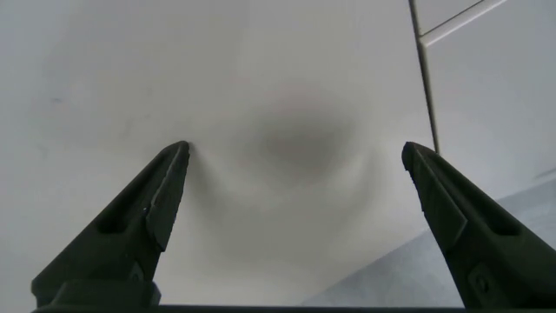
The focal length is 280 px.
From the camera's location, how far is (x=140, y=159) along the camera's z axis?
0.139m

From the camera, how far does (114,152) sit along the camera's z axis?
5.28 inches

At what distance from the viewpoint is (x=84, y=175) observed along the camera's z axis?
137 mm

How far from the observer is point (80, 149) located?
13.0 centimetres
